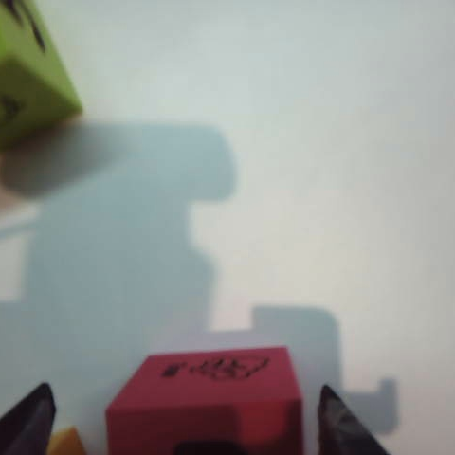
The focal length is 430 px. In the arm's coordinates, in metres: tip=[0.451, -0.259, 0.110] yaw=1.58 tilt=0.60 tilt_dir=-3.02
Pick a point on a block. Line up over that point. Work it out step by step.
Block: at (207, 401)
Going straight down, the gripper lands at: (202, 367)
Error right in the picture: about 0.003 m
Error up in the picture: about -0.005 m
Picture right, in the arm's axes = (cos(yaw), sin(yaw)) = (cos(1.58), sin(1.58)) = (-0.009, 1.000)
Picture up, in the arm's axes = (-sin(yaw), cos(yaw)) = (-1.000, -0.009)
Move = error right * picture right + error up * picture up = 0.003 * (-0.009, 1.000) + (-0.005) * (-1.000, -0.009) = (0.005, 0.003) m
Target = tip + move = (0.451, -0.259) + (0.005, 0.003) = (0.456, -0.256) m
Length of the move = sqrt(0.005^2 + 0.003^2) = 0.006 m
Lined up before the move (within 0.02 m)? 0.006 < 0.02, so yes
